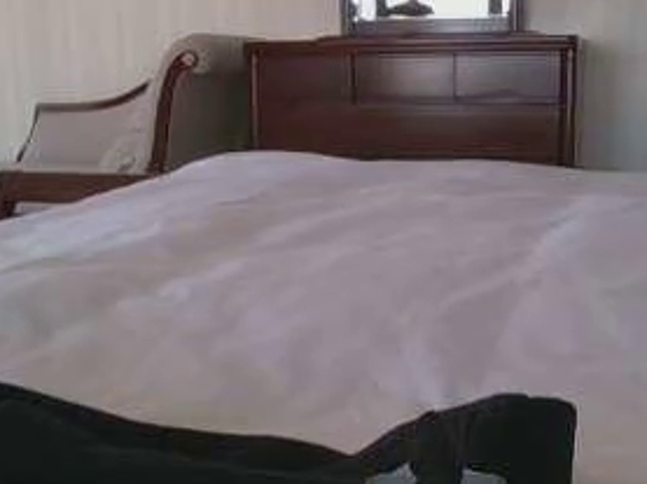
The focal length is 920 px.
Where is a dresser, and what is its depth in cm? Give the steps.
Position in the image: (430, 97)
Edge pixels: (254, 89), (574, 100)
Size in pixels = sqrt((574 - 254)^2 + (100 - 89)^2) = 320 px
Real size: about 112.1 cm
Depth = focal length * real size / size in pixels = 920 * 112.1 / 320 = 322.3 cm
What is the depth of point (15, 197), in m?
1.880
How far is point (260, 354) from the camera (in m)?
0.578
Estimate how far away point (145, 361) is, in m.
0.566
